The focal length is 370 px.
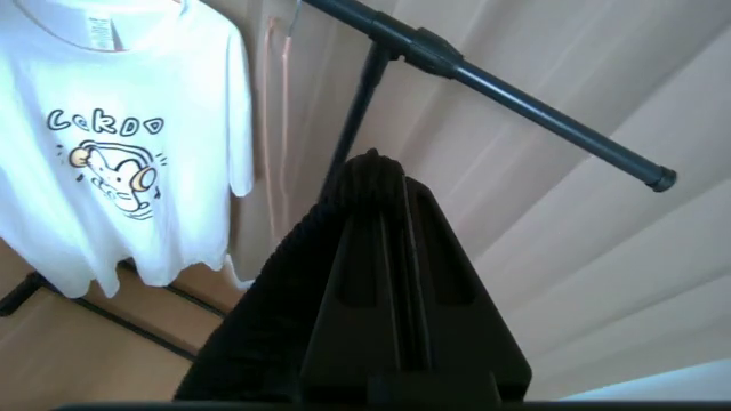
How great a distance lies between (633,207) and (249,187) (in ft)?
2.443

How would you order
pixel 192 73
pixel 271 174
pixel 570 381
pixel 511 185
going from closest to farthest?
pixel 192 73 < pixel 511 185 < pixel 271 174 < pixel 570 381

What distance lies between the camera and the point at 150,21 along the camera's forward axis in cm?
51.4

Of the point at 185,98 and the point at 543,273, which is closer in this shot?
the point at 185,98

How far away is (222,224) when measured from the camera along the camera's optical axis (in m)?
0.931

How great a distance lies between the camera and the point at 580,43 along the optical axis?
522mm

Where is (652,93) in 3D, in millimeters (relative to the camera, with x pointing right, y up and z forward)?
(410, 157, 522)

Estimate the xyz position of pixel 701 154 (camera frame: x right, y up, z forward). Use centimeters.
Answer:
(51.3, 7.5, 55.8)

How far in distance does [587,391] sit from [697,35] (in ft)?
3.714

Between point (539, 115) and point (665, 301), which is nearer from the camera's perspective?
point (539, 115)

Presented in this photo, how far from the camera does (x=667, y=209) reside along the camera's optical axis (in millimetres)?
645

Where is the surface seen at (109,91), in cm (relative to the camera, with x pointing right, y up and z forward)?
(-37.6, 16.8, 55.6)

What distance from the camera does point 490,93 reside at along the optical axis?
13.57 inches

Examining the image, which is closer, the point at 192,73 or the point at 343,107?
the point at 192,73

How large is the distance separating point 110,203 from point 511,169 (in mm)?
799

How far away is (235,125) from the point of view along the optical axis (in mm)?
698

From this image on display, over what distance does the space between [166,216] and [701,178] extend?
996 millimetres

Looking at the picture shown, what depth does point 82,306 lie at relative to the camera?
3.870ft

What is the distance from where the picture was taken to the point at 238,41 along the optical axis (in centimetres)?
58.1

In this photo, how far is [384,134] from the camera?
29.26 inches

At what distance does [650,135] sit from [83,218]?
3.301 feet

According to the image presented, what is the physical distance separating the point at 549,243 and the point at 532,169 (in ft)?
0.670

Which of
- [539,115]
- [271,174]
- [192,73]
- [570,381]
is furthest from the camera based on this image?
[570,381]
